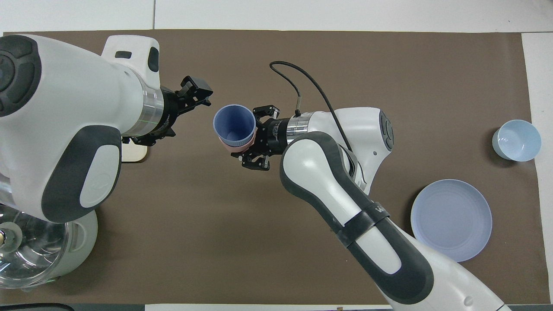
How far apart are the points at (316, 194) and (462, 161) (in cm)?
66.5
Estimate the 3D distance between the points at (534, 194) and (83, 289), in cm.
129.1
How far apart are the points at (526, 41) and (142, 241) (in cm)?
127.2
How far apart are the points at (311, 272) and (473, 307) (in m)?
0.54
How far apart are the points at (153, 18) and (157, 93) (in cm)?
67.4
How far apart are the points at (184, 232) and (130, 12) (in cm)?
69.0
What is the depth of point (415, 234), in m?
0.81
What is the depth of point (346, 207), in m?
0.37
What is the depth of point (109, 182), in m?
0.32
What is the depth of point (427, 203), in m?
0.84
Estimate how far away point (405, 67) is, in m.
0.89
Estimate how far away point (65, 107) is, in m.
0.25
